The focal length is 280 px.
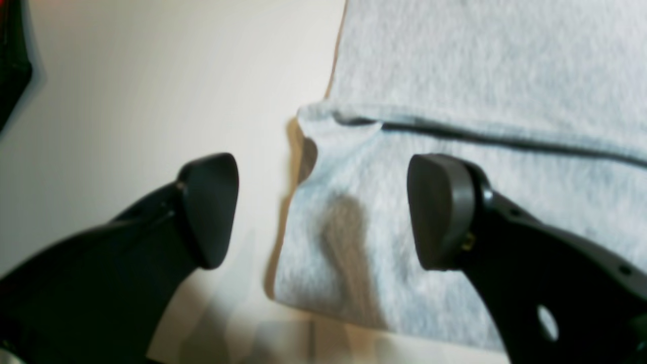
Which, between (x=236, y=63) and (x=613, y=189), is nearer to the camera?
(x=613, y=189)

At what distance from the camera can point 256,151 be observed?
216 mm

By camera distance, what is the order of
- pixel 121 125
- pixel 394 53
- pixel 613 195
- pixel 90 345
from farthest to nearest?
pixel 121 125, pixel 394 53, pixel 613 195, pixel 90 345

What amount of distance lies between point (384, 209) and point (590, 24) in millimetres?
152

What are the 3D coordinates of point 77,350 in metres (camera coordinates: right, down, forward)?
(-0.047, 0.031, 0.050)

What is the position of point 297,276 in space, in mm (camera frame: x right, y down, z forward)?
(-19, 58, 173)

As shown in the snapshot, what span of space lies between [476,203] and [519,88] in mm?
127

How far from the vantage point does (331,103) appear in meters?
0.184

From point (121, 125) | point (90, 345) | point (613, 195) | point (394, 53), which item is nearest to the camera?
point (90, 345)

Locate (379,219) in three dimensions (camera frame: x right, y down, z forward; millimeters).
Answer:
(31, 21, 167)

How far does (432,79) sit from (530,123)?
61mm

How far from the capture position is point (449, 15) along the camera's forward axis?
0.180m

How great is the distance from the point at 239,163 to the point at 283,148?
4.1 cm

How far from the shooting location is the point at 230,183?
0.099 m

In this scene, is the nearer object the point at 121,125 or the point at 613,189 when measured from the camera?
the point at 613,189

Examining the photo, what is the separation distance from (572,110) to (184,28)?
337 millimetres

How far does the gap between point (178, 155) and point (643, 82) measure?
31.7 cm

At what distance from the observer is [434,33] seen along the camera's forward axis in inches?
7.16

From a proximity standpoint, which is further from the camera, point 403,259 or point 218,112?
point 218,112

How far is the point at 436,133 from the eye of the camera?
17.0cm

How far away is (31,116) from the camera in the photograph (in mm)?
372

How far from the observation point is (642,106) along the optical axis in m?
0.135

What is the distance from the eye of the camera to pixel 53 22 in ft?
1.293
